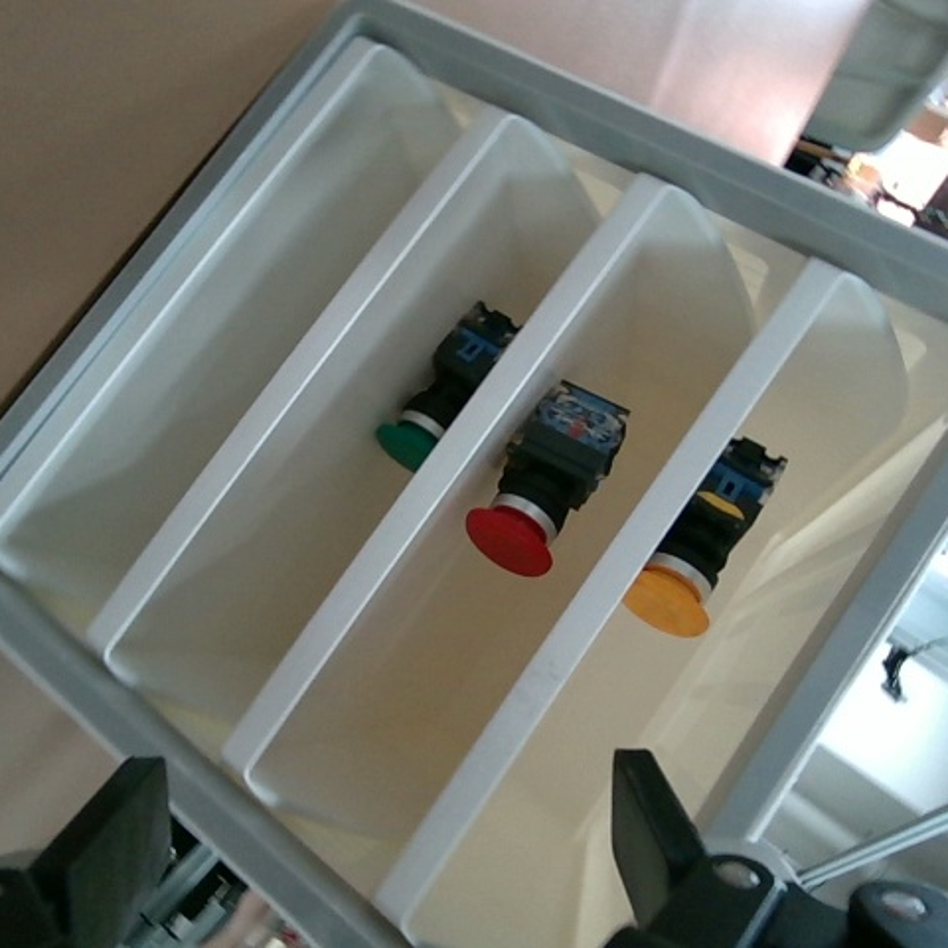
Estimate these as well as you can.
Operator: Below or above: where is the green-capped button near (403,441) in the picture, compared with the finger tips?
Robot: Above.
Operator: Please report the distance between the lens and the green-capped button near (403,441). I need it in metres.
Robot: 0.354 meters.
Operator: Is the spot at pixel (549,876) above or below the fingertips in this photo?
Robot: Below.
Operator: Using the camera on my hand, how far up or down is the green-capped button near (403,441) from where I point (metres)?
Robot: 0.064 meters up.
